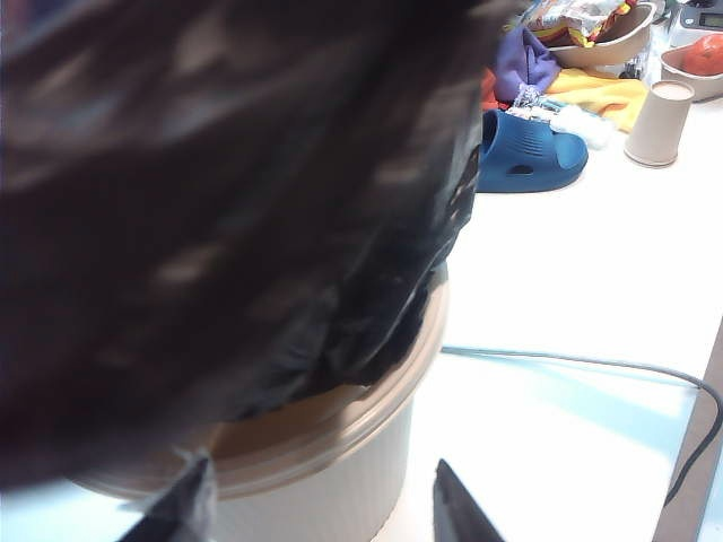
Prompt: Could you tell me how far apart pixel <467, 270> and pixel <159, 489> really are (centimeters)?
Response: 47.8

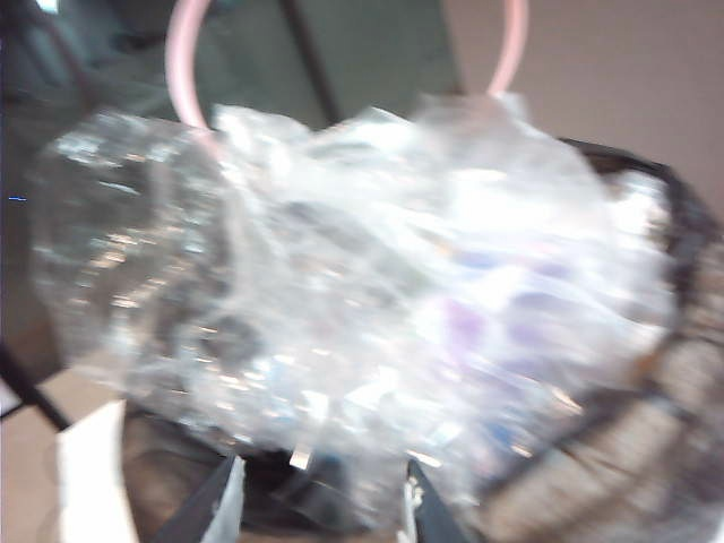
Prompt: Could you tell me how far apart pixel <6, 128> and pixel <208, 375> really are (centimeters)?
Response: 274.6

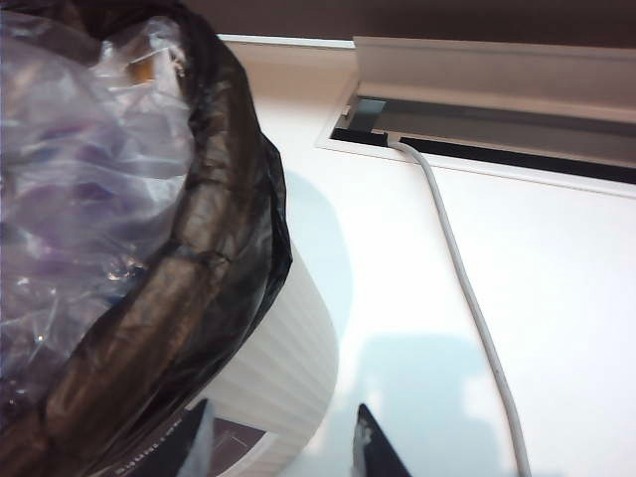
Prompt: Could you tell me how far apart pixel <530, 458> and pixel <269, 123> really are (centimeters)?
Response: 42.4

